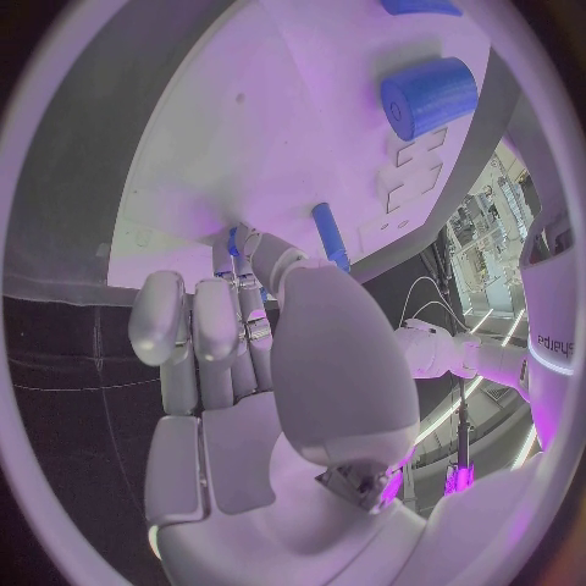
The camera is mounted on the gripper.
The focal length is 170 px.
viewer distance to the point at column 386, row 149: 0.102 meters
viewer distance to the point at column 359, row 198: 0.153 meters
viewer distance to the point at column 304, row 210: 0.147 meters
